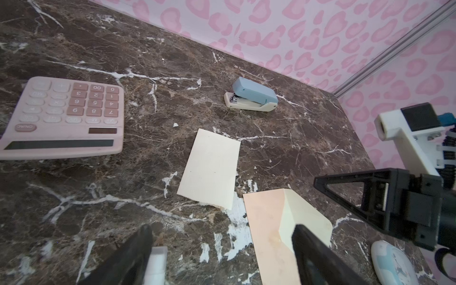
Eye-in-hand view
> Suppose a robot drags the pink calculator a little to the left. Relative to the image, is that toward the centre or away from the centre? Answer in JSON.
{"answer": "away from the centre"}
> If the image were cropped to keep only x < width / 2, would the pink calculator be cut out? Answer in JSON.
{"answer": "no"}
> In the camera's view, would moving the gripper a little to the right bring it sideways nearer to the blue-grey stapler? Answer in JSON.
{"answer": "yes"}
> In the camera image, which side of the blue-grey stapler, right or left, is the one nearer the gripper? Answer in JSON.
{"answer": "left"}
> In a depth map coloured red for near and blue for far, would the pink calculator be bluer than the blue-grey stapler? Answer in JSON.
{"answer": "no"}
